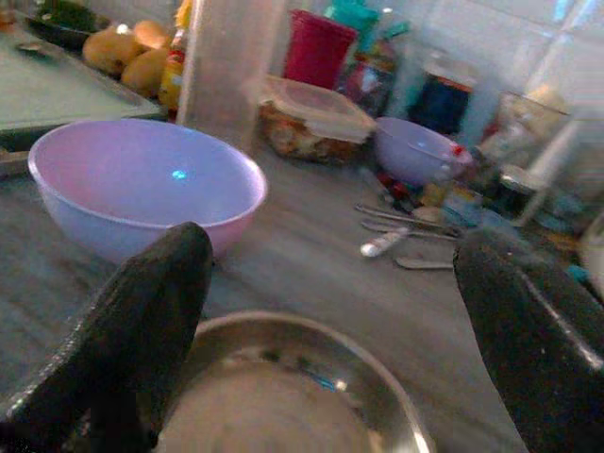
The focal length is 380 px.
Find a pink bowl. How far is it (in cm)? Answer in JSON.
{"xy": [118, 181], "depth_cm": 28.9}
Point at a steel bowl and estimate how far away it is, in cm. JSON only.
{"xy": [274, 381], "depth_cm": 21.0}
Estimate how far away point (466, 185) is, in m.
0.601
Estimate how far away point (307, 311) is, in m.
0.274
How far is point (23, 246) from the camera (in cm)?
24.8
